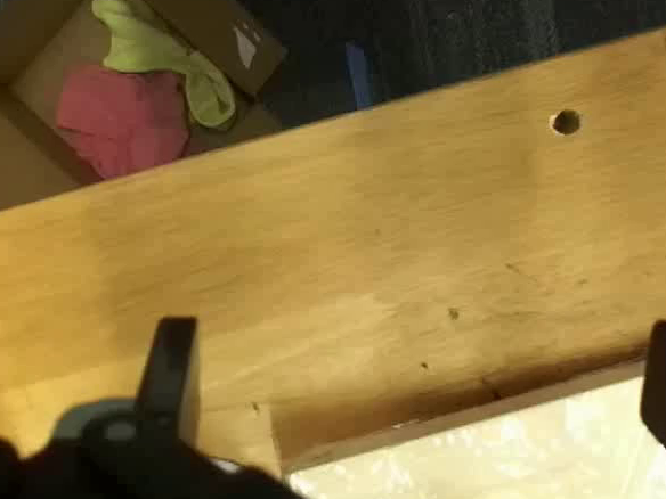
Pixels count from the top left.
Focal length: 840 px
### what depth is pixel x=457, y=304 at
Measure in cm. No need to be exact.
32

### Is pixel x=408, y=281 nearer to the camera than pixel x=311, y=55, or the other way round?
pixel x=408, y=281

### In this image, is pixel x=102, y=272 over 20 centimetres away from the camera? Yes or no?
Yes.

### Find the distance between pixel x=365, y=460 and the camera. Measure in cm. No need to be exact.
29

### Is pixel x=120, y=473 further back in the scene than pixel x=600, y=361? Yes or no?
No.

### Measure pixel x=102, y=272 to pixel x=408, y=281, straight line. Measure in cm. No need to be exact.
12

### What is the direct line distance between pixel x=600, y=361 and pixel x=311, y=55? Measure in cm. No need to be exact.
91

